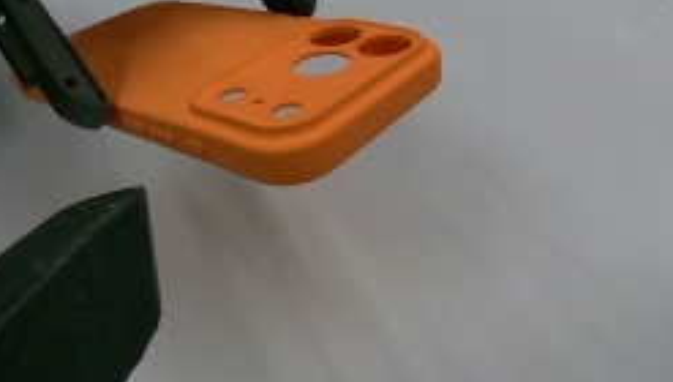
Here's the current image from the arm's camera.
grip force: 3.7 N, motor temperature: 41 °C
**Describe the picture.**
An orange phone case with camera cutouts is held by dark gripper fingers above a plain pale grey surface.

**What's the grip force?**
3.7 N

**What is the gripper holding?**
The gripper is holding an orange phone case.

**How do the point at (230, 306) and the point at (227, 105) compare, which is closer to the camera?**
point at (227, 105)

